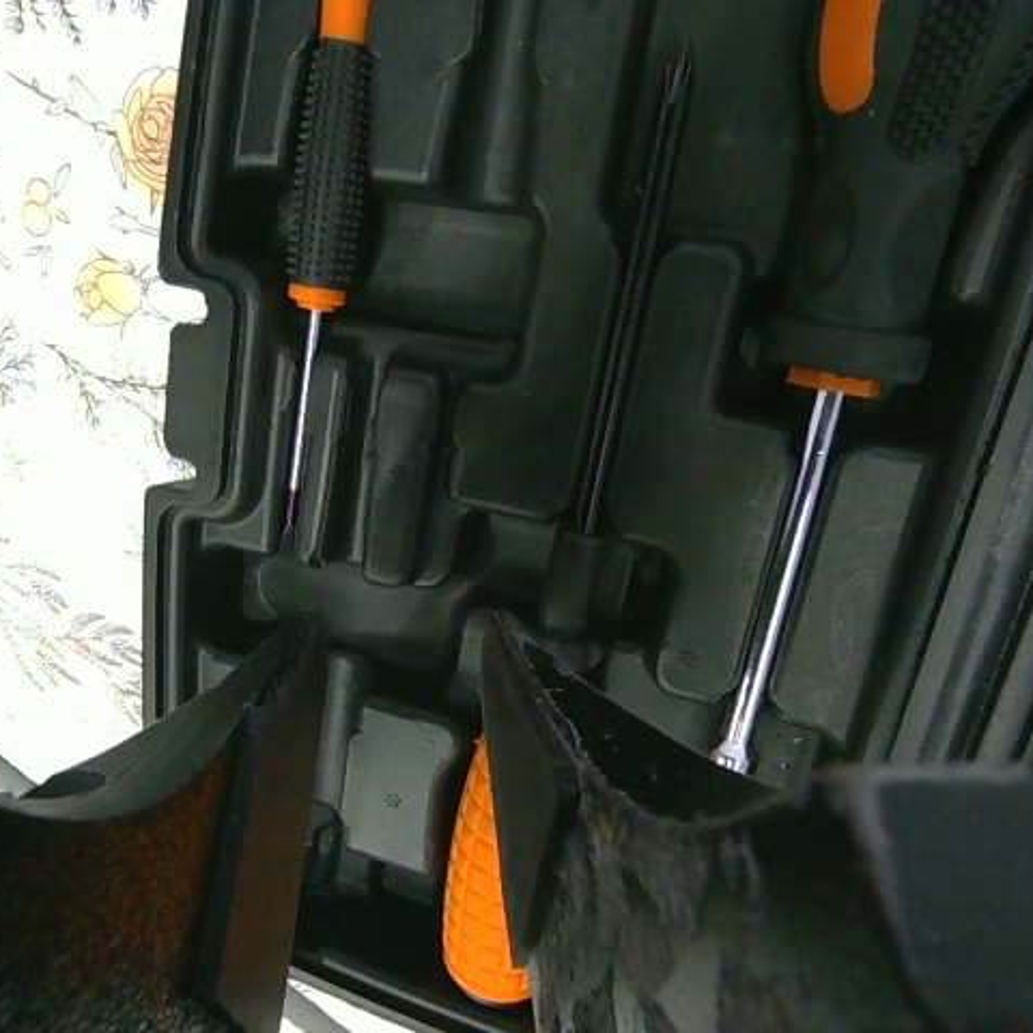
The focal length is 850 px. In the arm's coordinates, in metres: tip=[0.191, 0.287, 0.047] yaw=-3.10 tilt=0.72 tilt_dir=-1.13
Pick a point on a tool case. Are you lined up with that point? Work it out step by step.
Tool case: at (937, 635)
Spot straight below the gripper: (444, 591)
Gap right in the picture ≈ 0.086 m
Gap up in the picture ≈ 0.003 m
Picture right, in the arm's axes = (cos(yaw), sin(yaw)) = (cos(-3.10), sin(-3.10)) = (-0.999, -0.042)
Picture up, in the arm's axes = (-sin(yaw), cos(yaw)) = (0.042, -0.999)
Move = gap right × picture right + gap up × picture up = 0.086 × (-0.999, -0.042) + 0.003 × (0.042, -0.999) = (-0.086, -0.007) m
Goal = tip + move = (0.191, 0.287) + (-0.086, -0.007) = (0.105, 0.280) m
Length of the move = √((-0.086)² + (-0.007)²) = 0.086 m
Lined up (within 0.02 m)? 0.086 ≥ 0.02, so no
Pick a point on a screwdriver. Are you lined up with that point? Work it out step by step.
Screwdriver: at (328, 171)
Spot straight below the gripper: (444, 591)
Gap right in the picture ≈ -0.019 m
Gap up in the picture ≈ 0.080 m
Picture right, in the arm's axes = (cos(yaw), sin(yaw)) = (cos(-3.10), sin(-3.10)) = (-0.999, -0.042)
Picture up, in the arm's axes = (-sin(yaw), cos(yaw)) = (0.042, -0.999)
Move = gap right × picture right + gap up × picture up = -0.019 × (-0.999, -0.042) + 0.080 × (0.042, -0.999) = (0.022, -0.079) m
Goal = tip + move = (0.191, 0.287) + (0.022, -0.079) = (0.213, 0.208) m
Length of the move = √(0.022² + (-0.079)²) = 0.082 m
Lined up (within 0.02 m)? 0.082 ≥ 0.02, so no
